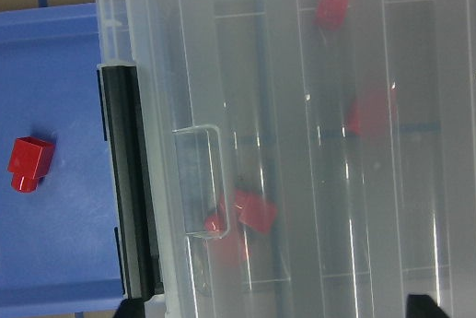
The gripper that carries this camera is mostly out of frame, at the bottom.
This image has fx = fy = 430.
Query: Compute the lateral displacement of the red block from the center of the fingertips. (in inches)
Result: Left: 9.3 inches.
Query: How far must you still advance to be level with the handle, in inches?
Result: 6.0 inches.
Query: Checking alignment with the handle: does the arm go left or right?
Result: Left.
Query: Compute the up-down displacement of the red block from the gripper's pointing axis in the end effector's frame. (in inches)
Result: Up: 0.5 inches.
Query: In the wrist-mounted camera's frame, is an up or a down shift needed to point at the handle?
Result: Up.
